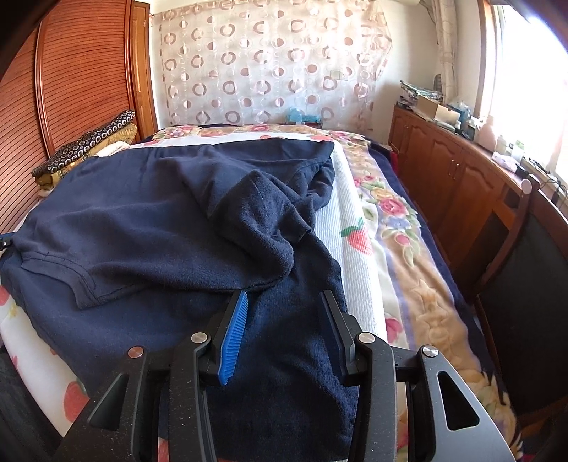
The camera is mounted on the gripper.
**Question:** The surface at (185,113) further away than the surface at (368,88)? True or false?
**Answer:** true

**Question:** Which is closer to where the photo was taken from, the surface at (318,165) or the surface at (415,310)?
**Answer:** The surface at (318,165) is closer to the camera.

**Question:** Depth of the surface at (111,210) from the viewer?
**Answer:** 170 mm from the camera.

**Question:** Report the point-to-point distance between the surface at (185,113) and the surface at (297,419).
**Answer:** I get 2471 mm.

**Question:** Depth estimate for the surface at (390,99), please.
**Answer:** 1553 mm.

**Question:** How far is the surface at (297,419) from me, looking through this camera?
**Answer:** Maybe 77 mm.

